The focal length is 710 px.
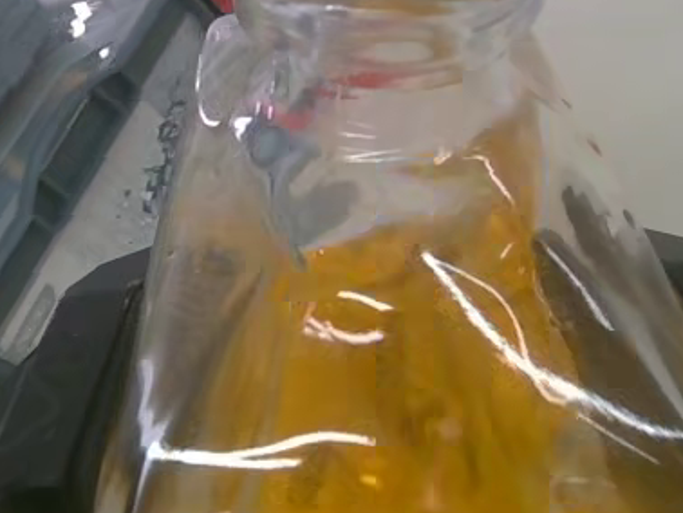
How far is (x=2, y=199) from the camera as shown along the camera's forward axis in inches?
9.13

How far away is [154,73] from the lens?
0.251 m

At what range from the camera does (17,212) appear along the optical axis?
22.4 cm

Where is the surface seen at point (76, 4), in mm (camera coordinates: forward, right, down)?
(284, -111, -105)

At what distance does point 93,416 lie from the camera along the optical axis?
0.062 m

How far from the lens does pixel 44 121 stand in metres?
0.244

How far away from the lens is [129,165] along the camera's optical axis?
0.806ft

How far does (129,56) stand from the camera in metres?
0.244

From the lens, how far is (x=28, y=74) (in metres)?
0.267

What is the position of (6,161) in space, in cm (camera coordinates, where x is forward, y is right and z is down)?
(24.3, -11.7, -3.3)

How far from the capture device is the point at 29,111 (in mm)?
253
